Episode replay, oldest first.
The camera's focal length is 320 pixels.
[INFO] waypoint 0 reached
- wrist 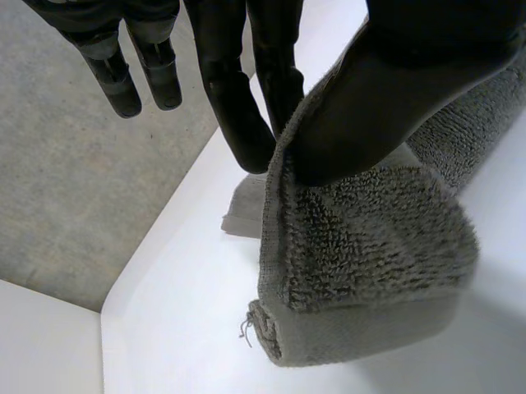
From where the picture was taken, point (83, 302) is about sixty-four centimetres away.
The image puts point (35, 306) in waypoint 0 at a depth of fifty-four centimetres.
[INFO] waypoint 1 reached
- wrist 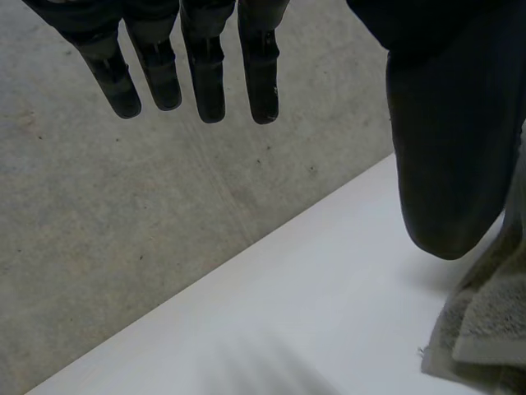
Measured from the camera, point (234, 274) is fifty-eight centimetres away.
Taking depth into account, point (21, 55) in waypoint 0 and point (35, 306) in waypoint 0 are forty-two centimetres apart.
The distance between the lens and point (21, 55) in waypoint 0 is fifty-two centimetres.
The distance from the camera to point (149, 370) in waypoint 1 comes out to forty-one centimetres.
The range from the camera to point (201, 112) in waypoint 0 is sixty-seven centimetres.
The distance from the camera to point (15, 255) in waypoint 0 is fifty-seven centimetres.
